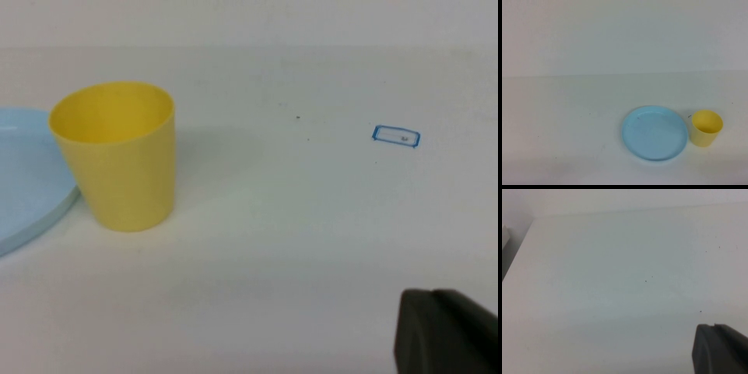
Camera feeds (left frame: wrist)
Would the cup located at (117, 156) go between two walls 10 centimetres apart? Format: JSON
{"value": true}
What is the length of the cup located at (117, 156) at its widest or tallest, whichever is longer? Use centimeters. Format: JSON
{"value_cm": 10.1}
